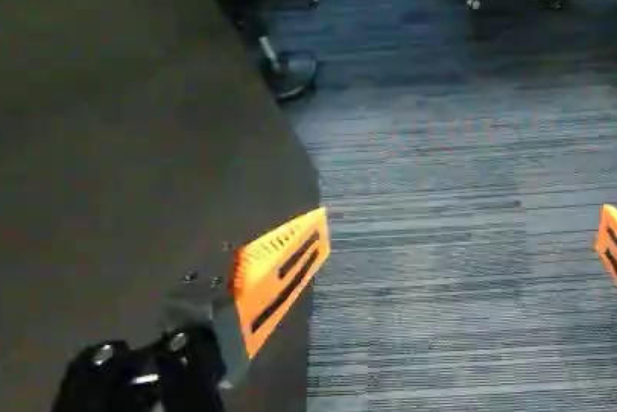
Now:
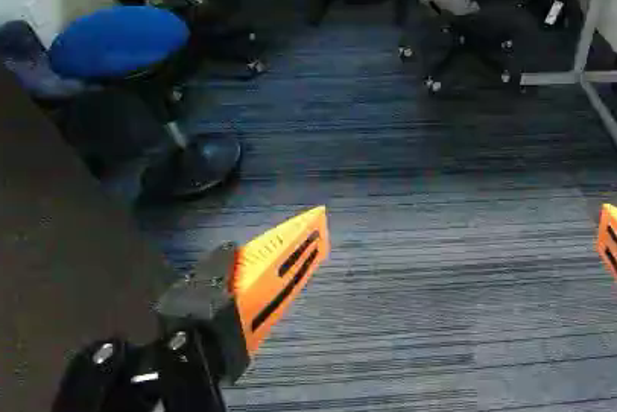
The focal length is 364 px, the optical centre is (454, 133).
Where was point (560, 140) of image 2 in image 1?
[592, 46]
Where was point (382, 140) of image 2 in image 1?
[432, 53]
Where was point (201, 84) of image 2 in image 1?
[266, 14]
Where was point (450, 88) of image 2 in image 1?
[489, 7]
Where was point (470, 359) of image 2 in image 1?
[519, 204]
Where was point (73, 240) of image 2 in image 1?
[244, 94]
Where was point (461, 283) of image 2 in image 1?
[508, 155]
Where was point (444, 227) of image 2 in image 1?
[492, 117]
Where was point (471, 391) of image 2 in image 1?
[521, 224]
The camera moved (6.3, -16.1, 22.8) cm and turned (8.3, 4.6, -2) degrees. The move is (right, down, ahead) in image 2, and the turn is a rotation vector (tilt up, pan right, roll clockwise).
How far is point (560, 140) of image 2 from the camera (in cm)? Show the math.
Same point in image 1: (592, 46)
Lens distortion: small
With the camera's turn undone = (592, 46) rotated by (-8.3, -4.6, 2) degrees = (559, 106)
Disparity in y = 106 - 140 = -34 px
Pixels from centre = 106 - 133 = -27 px
Depth = (focal length * move down - pixels from centre * move ahead) / disparity = (364 * (-16.1) - (-27) * 22.8) / (-34) = (-5860.4 - (-615.6)) / (-34) = -5244.8 / (-34) = 154.3 cm
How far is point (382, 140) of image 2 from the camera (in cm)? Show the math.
Same point in image 1: (432, 53)
Lens distortion: small
With the camera's turn undone = (432, 53) rotated by (-8.3, -4.6, 2) degrees = (405, 105)
Disparity in y = 105 - 140 = -35 px
Pixels from centre = 105 - 133 = -28 px
Depth = (focal length * move down - pixels from centre * move ahead) / disparity = (364 * (-16.1) - (-28) * 22.8) / (-35) = (-5860.4 - (-638.4)) / (-35) = -5222 / (-35) = 149.2 cm
